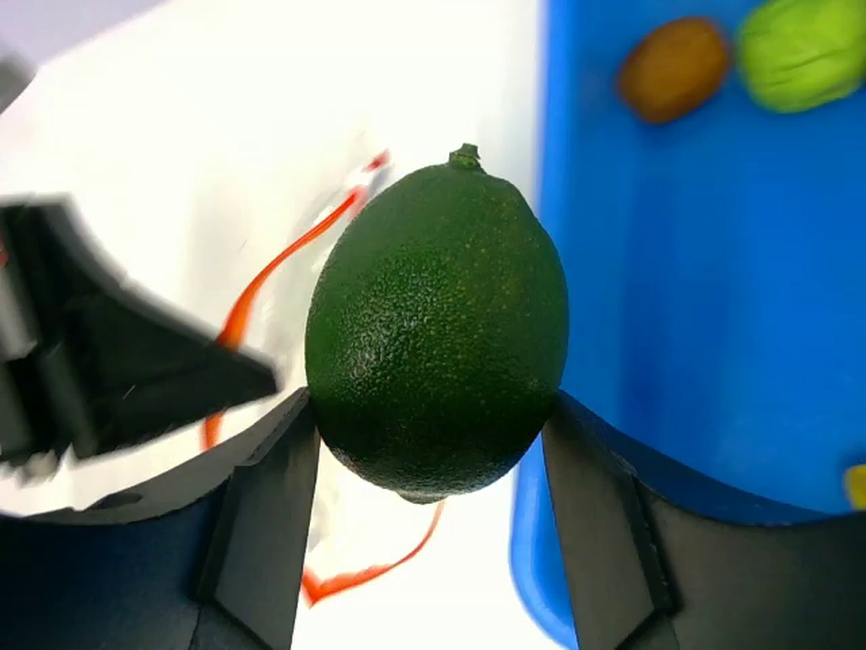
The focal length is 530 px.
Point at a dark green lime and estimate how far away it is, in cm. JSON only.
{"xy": [435, 352], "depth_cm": 10.7}
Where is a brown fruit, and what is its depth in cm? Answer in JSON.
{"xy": [671, 68], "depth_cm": 32.7}
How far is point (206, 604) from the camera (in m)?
0.07
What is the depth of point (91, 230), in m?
0.61
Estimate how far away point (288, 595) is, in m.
0.11
